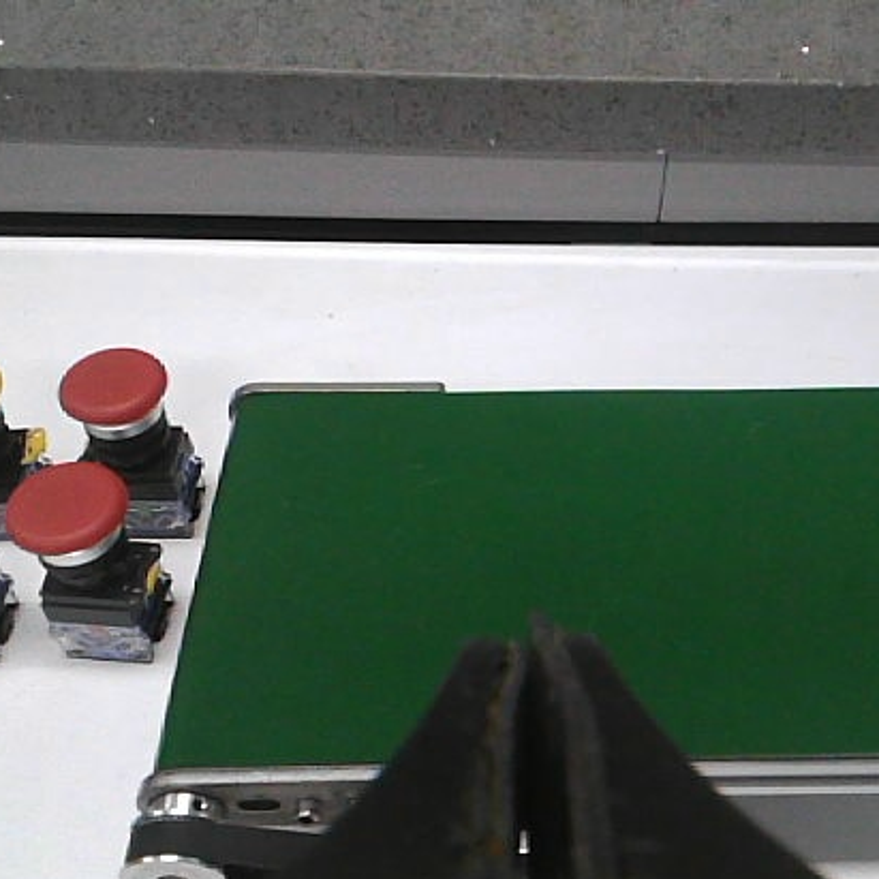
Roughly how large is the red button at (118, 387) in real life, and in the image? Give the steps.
True size ≈ 3.7 cm
Opposite edges: (60, 387), (165, 387)
Apparent size = 165 − 60 = 105 px
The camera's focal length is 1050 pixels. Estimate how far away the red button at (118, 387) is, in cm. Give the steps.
Distance = focal length × true size ÷ apparent size = 1050 × 3.7 ÷ 105 = 37.0 cm
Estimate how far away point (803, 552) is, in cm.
34.3
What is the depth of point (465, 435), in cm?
37.8
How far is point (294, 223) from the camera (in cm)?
57.0
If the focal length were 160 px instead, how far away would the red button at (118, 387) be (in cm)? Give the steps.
Distance = focal length × true size ÷ apparent size = 160 × 3.7 ÷ 105 = 5.6 cm
